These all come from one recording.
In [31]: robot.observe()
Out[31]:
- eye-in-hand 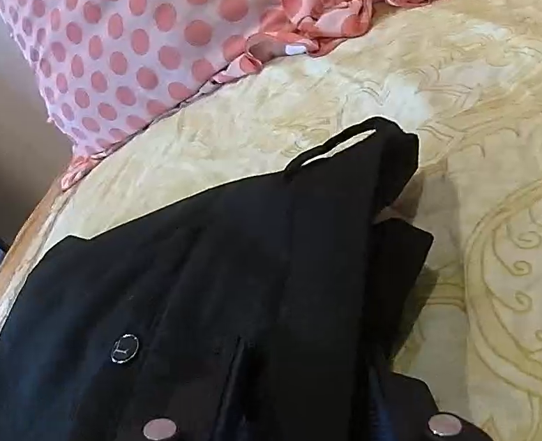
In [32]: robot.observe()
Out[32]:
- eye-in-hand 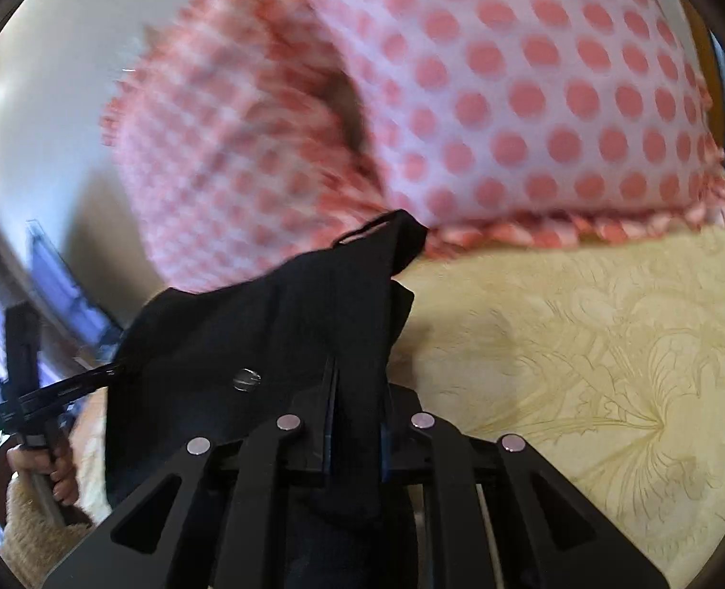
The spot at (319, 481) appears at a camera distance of 2.5 inches.
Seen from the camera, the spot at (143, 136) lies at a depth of 12.2 inches.
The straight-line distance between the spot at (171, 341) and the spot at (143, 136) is 14.0 inches.
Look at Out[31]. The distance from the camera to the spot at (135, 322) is 7.0 inches.
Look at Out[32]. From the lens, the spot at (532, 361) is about 6.0 inches away.
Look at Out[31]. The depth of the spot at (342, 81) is 10.2 inches.
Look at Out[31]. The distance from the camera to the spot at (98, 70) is 18.1 inches.
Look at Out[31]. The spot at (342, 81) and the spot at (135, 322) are 7.3 inches apart.
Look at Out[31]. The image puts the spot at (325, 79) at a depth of 10.8 inches.
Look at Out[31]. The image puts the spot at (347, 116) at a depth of 9.0 inches.
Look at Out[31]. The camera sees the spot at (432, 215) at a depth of 5.8 inches.
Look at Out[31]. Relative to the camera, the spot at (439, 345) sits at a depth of 4.5 inches.
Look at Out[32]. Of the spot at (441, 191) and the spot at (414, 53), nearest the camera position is the spot at (414, 53).
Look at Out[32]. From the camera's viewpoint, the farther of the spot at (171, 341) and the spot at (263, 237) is the spot at (263, 237).
